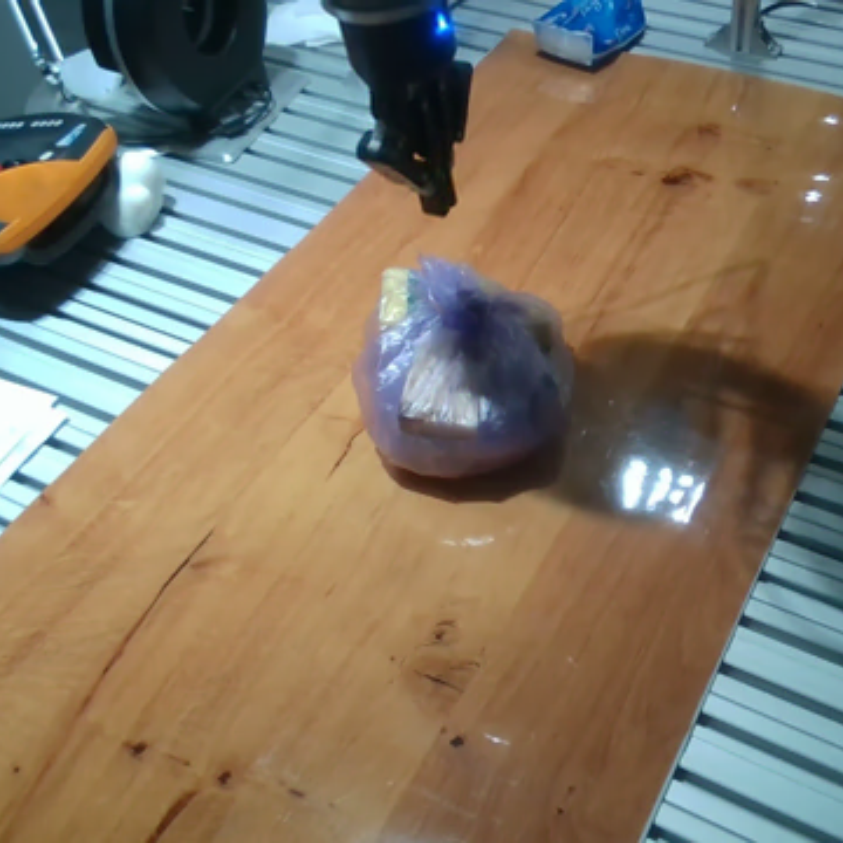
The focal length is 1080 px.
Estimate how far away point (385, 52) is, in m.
0.706
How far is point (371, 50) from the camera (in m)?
0.708
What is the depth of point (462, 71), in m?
0.802
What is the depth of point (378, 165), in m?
0.758
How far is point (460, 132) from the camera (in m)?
0.818
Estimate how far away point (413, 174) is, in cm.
77.1
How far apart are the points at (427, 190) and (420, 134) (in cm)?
5.0
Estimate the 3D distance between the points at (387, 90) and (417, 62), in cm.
3.0
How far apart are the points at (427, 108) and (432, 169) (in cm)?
5.2
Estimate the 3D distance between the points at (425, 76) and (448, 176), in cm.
11.3
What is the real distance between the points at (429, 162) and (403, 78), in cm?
8.0
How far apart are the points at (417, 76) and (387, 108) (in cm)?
3.4
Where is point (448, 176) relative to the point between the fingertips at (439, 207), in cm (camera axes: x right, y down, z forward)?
0.9, -2.0, -1.5
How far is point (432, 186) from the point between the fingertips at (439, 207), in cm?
3.5
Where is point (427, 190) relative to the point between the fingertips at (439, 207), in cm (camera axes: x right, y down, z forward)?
-0.4, -0.5, -3.6
